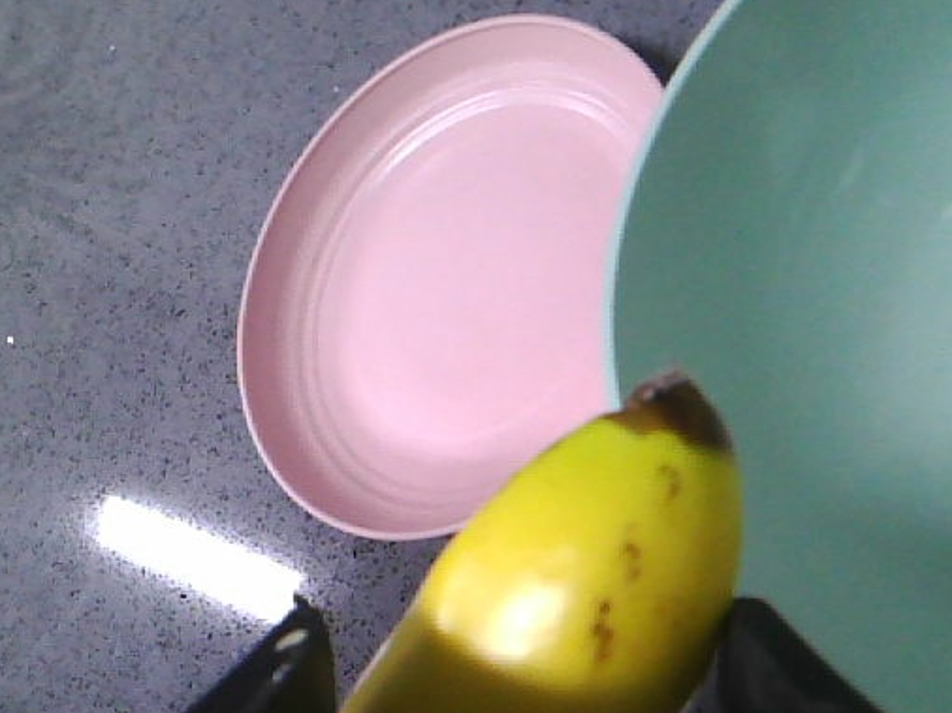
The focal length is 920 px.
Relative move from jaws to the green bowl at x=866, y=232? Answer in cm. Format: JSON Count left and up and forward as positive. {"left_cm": -9, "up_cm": 3, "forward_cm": 14}
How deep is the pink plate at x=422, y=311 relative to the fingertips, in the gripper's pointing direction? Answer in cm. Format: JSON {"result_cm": 25}
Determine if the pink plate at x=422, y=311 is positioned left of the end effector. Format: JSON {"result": true}
